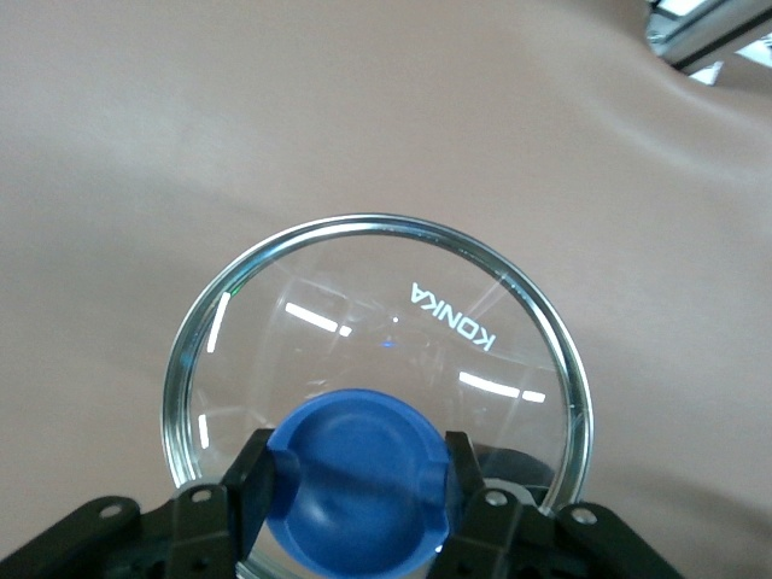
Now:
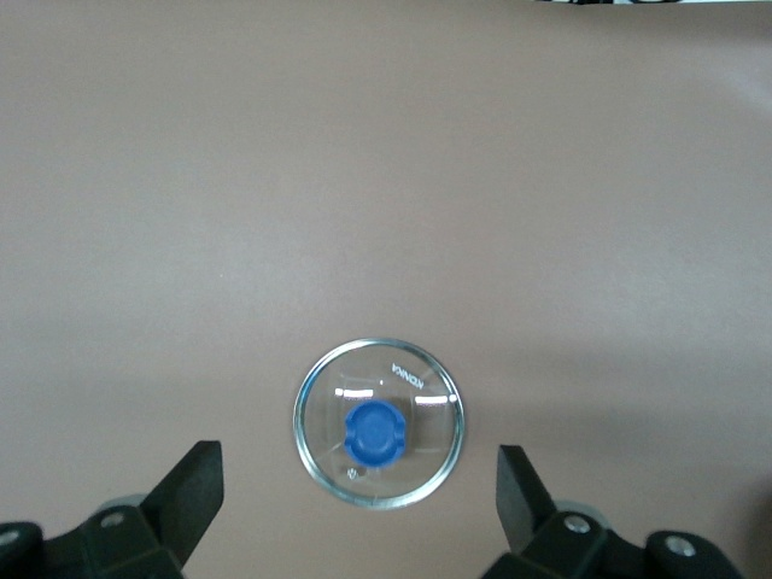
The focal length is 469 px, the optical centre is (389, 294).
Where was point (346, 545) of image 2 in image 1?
[10, 390]
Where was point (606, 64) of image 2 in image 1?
out of view
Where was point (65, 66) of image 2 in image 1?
out of view
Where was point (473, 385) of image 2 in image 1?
[182, 268]
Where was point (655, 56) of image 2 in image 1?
out of view
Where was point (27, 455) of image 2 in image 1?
out of view
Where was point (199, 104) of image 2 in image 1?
out of view
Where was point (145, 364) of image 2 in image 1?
out of view
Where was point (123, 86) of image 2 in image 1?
out of view
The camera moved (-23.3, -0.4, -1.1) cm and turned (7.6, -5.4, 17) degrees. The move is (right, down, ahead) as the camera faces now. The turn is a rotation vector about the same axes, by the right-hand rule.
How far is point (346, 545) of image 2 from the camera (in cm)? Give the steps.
In image 1: (10, 390)
Lens distortion: small
With the camera's turn undone = (10, 390) rotated by (-7.6, 5.4, -17) degrees = (113, 548)
Disparity in x = 113 - 346 = -233 px
Pixels from centre = 113 - 389 = -276 px
Depth = (focal length * move right - pixels from centre * move ahead) / disparity = (469 * (-23.3) - (-276) * (-1.1)) / (-233) = (-10927.7 - 303.6) / (-233) = -11231.3 / (-233) = 48.2 cm
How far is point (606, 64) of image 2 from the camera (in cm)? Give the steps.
In image 1: out of view, so can't triangulate
Depth by eye: about 47.9 cm
